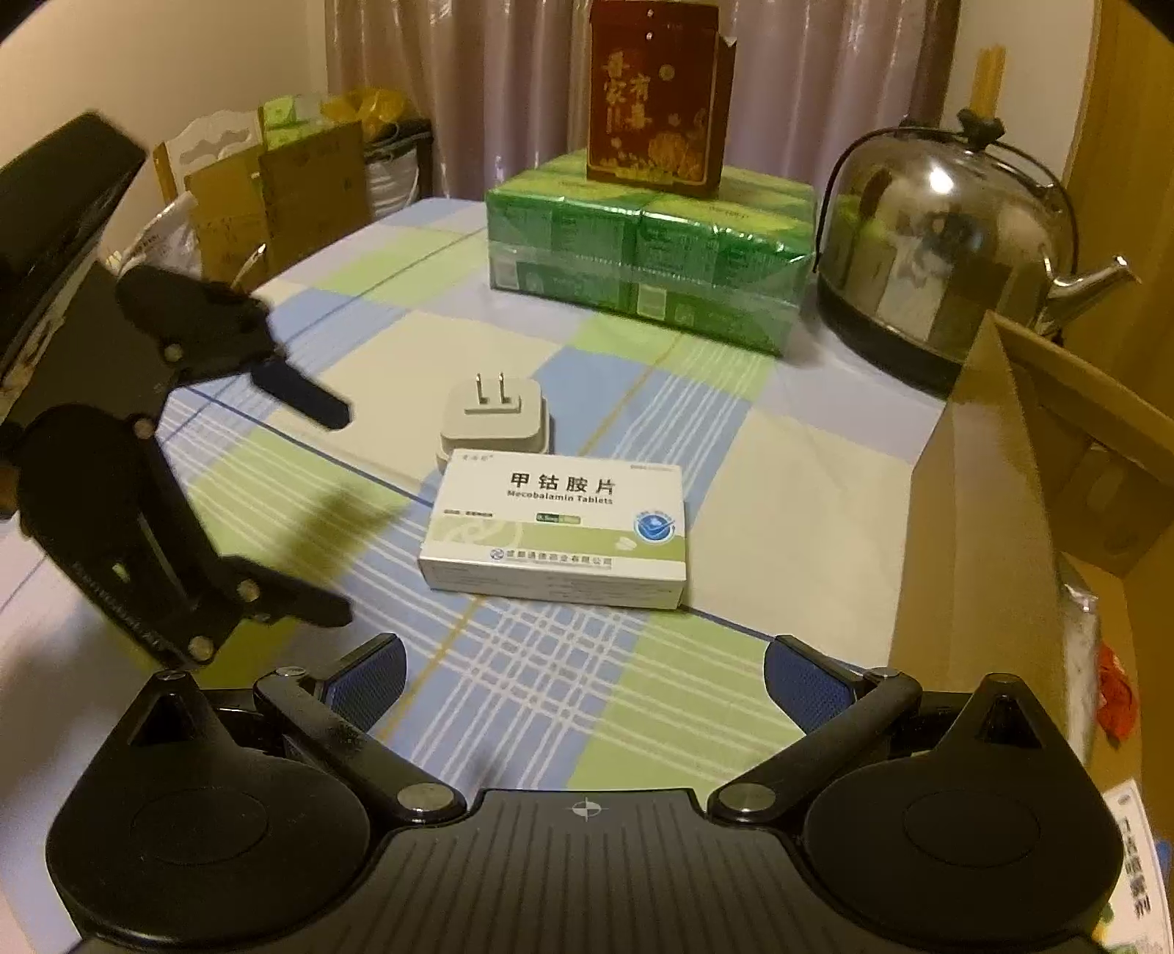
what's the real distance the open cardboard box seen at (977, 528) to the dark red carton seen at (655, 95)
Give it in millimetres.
around 379 millimetres
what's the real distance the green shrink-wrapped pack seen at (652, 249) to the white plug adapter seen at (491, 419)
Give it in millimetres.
around 196 millimetres
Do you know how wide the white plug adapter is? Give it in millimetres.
around 58 millimetres
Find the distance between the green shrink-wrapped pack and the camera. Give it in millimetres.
around 379 millimetres
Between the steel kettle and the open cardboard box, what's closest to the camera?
the open cardboard box
